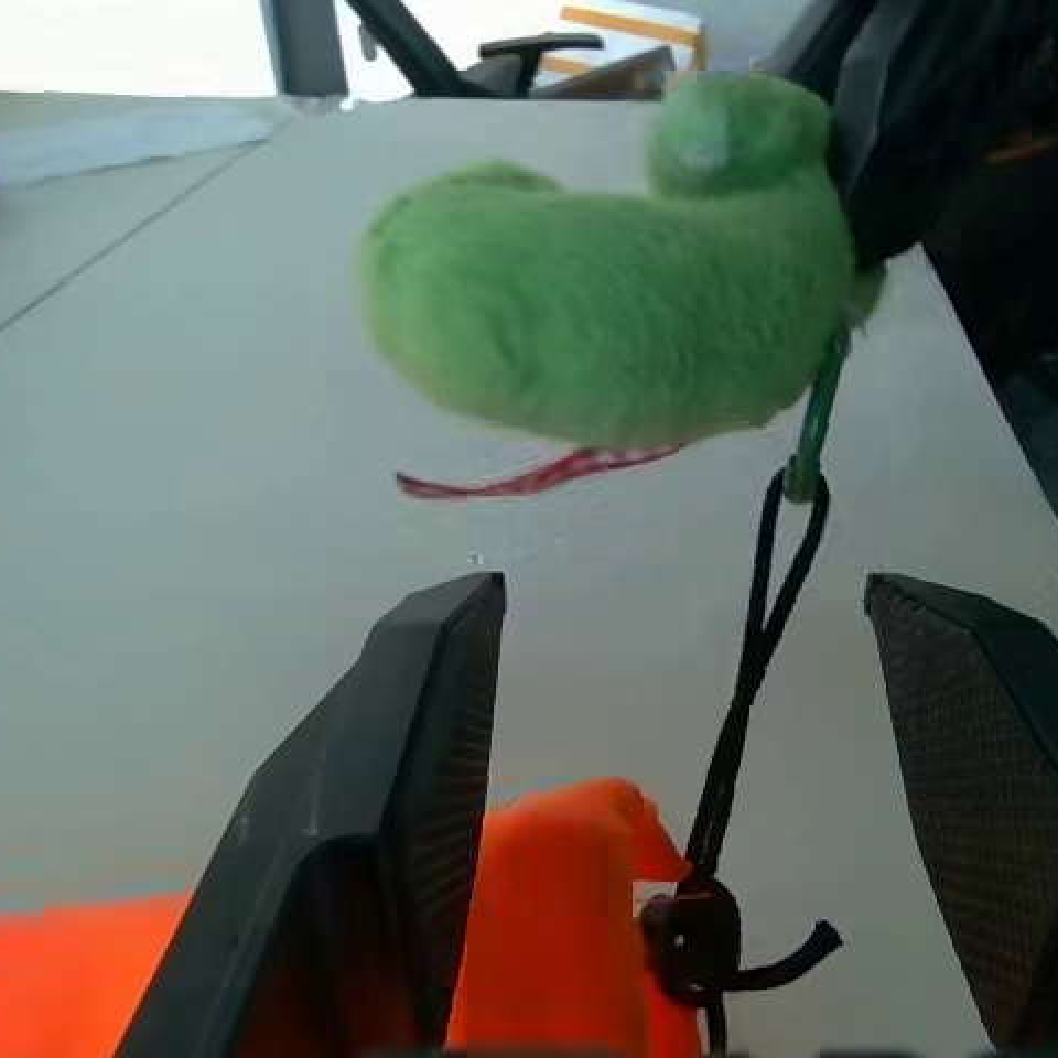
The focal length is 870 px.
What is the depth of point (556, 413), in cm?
9.8
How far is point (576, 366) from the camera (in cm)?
9.6
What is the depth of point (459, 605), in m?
0.10
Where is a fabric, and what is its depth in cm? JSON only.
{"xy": [664, 318], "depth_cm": 9.8}
